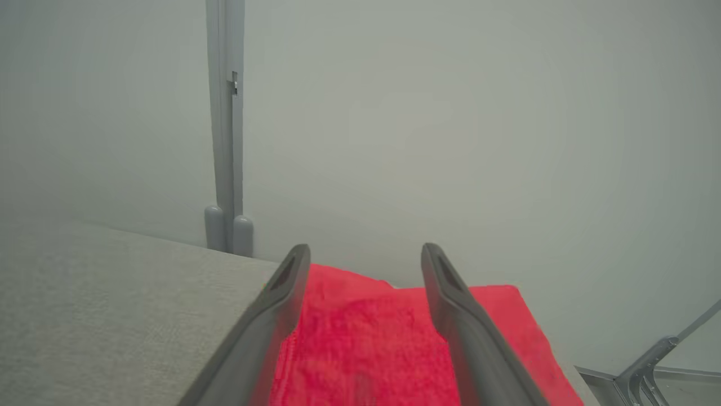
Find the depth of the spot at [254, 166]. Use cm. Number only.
52.7
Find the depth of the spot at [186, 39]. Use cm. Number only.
44.4
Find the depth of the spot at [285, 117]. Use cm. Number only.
47.3
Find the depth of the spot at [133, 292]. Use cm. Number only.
22.0
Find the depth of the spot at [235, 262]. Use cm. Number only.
28.5
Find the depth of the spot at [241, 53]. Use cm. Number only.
44.4
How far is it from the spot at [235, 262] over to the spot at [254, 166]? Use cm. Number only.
29.3
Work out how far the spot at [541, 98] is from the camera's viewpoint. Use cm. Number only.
41.0
